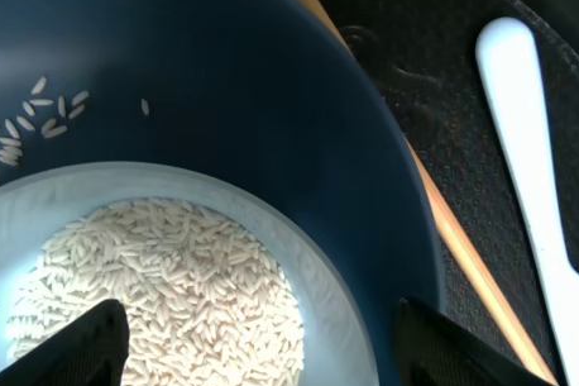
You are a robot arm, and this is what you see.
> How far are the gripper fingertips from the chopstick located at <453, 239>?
8.9 cm
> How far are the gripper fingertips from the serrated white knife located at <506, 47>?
12.9 cm
